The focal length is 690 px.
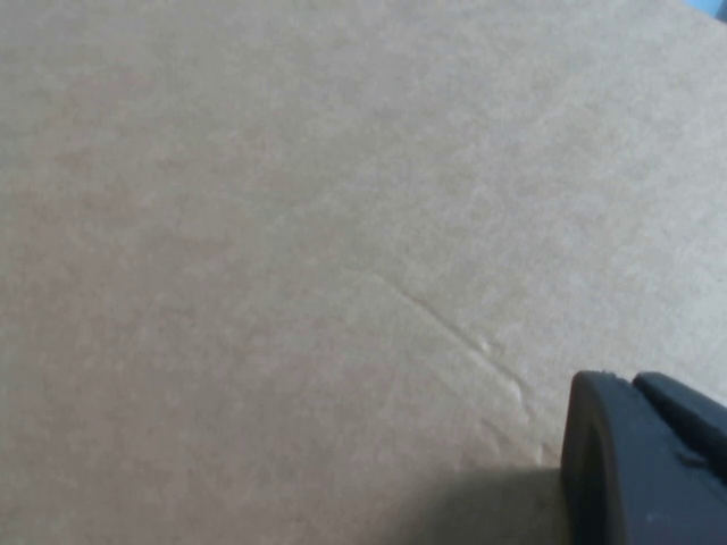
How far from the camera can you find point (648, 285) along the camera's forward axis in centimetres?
15.1

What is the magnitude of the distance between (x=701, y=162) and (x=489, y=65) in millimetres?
62

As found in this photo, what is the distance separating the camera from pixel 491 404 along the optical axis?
0.418ft

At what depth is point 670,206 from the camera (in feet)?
0.552

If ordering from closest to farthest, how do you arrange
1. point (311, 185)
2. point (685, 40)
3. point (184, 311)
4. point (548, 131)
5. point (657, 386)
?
point (657, 386)
point (184, 311)
point (311, 185)
point (548, 131)
point (685, 40)

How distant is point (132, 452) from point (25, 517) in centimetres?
1.8

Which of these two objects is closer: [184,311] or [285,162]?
[184,311]

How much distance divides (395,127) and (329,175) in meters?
0.025

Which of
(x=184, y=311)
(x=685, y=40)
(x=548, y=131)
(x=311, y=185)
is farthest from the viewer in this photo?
(x=685, y=40)

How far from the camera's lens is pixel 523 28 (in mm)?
209

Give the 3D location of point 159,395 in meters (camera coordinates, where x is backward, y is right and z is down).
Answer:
(-0.120, -0.034, 0.020)

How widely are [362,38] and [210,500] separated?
13.8 cm

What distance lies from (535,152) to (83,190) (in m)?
0.108

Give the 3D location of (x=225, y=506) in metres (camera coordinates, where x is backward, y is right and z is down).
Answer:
(-0.109, -0.021, 0.036)

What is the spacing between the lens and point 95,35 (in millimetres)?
182

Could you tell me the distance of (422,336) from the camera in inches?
5.31

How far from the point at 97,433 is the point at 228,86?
9.7 cm

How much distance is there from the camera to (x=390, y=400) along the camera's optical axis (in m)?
0.125

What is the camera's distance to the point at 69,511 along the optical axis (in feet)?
0.349

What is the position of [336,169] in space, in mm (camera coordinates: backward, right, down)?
(-162, -5, -26)

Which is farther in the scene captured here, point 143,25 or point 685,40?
point 685,40

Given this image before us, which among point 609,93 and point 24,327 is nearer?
point 24,327

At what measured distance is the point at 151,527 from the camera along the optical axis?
0.106m
